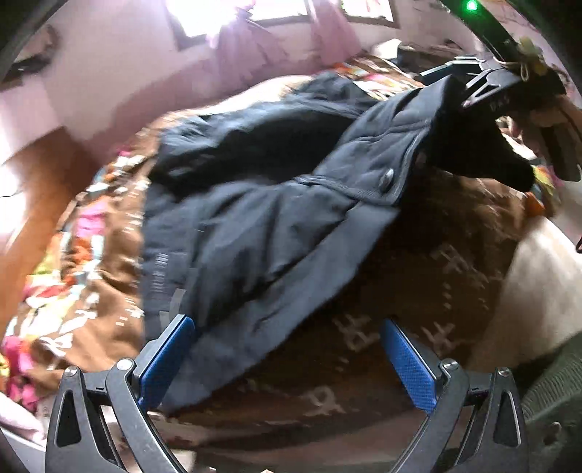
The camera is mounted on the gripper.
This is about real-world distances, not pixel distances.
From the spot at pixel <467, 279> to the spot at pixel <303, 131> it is 286 mm.
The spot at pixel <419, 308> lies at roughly 150 mm from the camera.
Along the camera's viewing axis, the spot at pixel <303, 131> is 298 mm out.
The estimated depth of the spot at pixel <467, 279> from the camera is 149 mm.
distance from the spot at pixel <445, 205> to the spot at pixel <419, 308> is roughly 117 mm
